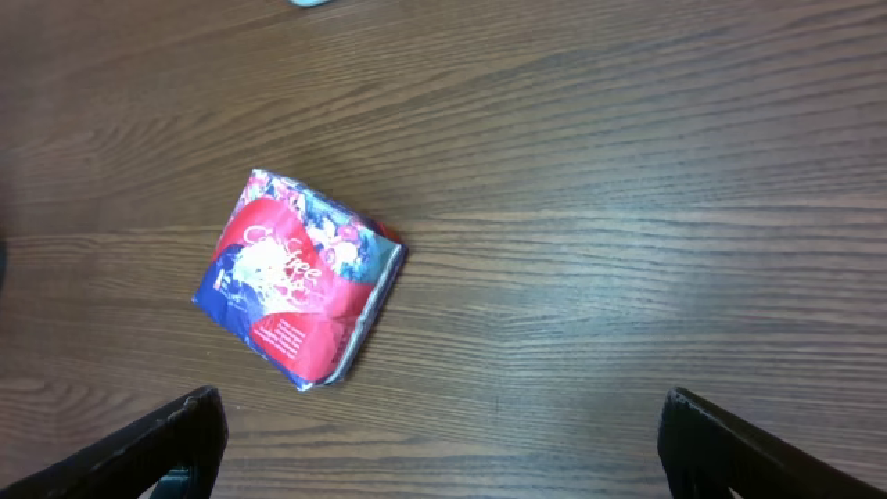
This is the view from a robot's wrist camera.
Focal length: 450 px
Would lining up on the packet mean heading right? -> No.
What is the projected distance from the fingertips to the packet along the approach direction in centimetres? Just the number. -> 20.1
